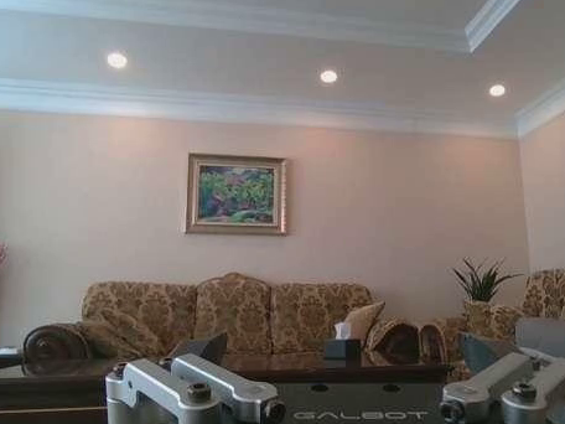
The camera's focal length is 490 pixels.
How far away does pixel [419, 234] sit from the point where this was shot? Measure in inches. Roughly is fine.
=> ~156 in.
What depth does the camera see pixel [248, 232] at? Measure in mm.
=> ~3807 mm.
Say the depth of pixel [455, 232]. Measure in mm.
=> ~4008 mm.
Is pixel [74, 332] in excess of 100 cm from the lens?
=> Yes.
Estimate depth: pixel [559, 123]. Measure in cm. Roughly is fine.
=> ~378 cm.
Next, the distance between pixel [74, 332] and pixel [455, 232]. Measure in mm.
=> ~2948 mm.
